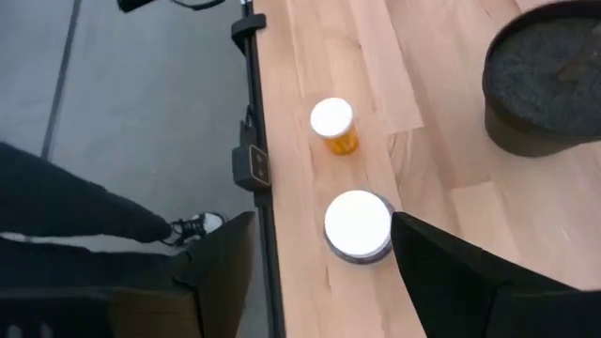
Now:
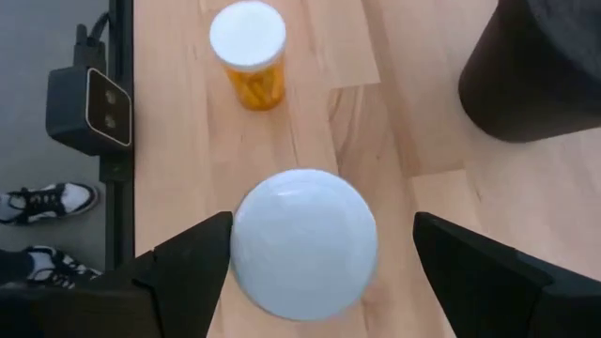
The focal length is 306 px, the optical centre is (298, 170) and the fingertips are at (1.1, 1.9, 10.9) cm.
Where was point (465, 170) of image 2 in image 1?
[492, 181]
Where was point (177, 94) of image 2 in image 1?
[292, 150]
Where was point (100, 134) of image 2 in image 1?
[257, 180]
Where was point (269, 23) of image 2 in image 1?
[342, 111]
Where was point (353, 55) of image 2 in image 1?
[403, 110]
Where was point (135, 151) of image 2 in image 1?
[272, 187]
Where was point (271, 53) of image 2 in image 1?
[345, 126]
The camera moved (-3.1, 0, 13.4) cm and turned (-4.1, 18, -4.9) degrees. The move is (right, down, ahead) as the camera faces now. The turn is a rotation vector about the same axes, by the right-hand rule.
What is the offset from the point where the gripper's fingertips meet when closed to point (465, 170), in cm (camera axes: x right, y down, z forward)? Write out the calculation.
Match in image 1: (492, 181)
Lens distortion: small
With the camera's turn undone = (492, 181) rotated by (4.1, -18, 4.9) degrees = (376, 170)
Disparity in x = 376 - 465 = -89 px
Pixels from centre = 376 - 298 = 78 px
Depth = (focal length * move right - pixels from centre * move ahead) / disparity = (306 * (-3.1) - 78 * 13.4) / (-89) = (-948.6 - 1045.2) / (-89) = -1993.8 / (-89) = 22.4 cm
Right of the camera = (x - centre x) * depth / focal length = (465 - 298) * 22.4 / 306 = 12.2 cm
Down from the camera = (y - centre y) * depth / focal length = (170 - 170) * 22.4 / 306 = 0.0 cm
Offset = (right, down, depth) - fingertips = (12.2, 0.0, 22.4) - (1.1, 1.9, 10.9) = (11.1, -1.9, 11.5) cm
Between the fingers? no
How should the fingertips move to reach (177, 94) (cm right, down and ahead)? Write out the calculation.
Match in image 1: (292, 150)
Lens distortion: small
With the camera's turn undone = (292, 150) rotated by (4.1, -18, 4.9) degrees = (194, 121)
Disparity in y = 121 - 94 = 27 px
Pixels from centre = 121 - 170 = -49 px
Depth = (focal length * move down - pixels from centre * move ahead) / disparity = (306 * 0 - (-49) * 13.4) / 27 = (0 - (-656.6)) / 27 = 656.6 / 27 = 24.3 cm
Right of the camera = (x - centre x) * depth / focal length = (177 - 298) * 24.3 / 306 = -9.6 cm
Down from the camera = (y - centre y) * depth / focal length = (94 - 170) * 24.3 / 306 = -6.0 cm
Offset = (right, down, depth) - fingertips = (-9.6, -6.0, 24.3) - (1.1, 1.9, 10.9) = (-10.7, -7.9, 13.4) cm
Between the fingers? no
